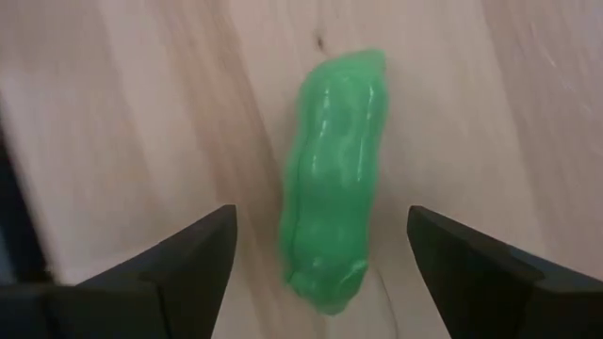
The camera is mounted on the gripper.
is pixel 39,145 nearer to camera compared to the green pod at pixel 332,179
no
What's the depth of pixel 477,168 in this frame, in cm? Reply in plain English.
The estimated depth of pixel 477,168 from the camera is 11.8cm.
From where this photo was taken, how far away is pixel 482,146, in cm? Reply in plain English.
The range from the camera to pixel 482,146 is 11.8cm.
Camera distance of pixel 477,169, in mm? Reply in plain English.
Relative to the camera, pixel 477,169 sits at a depth of 118mm.
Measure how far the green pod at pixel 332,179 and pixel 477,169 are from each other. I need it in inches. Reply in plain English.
Measured point to point, the green pod at pixel 332,179 and pixel 477,169 are 2.6in apart.
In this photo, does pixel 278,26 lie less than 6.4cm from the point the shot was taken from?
no
